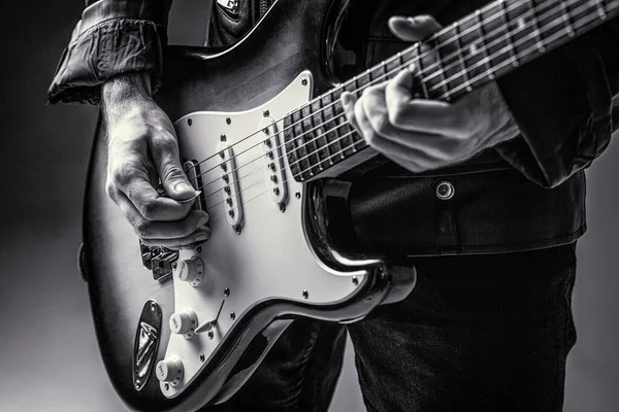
- Between the guitar bridge at (158, 260) and the fret wire at (483, 44), how far is it?
- Around 17.6 inches, point to point.
- What's the camera depth reading for the fret wire at (483, 44)?
- 28.2 inches from the camera.
- As seen in the photo, which lies farther from the camera: the guitar bridge at (158, 260) or the spot at pixel (454, 247)?
- Probably the guitar bridge at (158, 260).
- Camera distance of the white pickguard at (260, 233)?
- 36.1 inches.
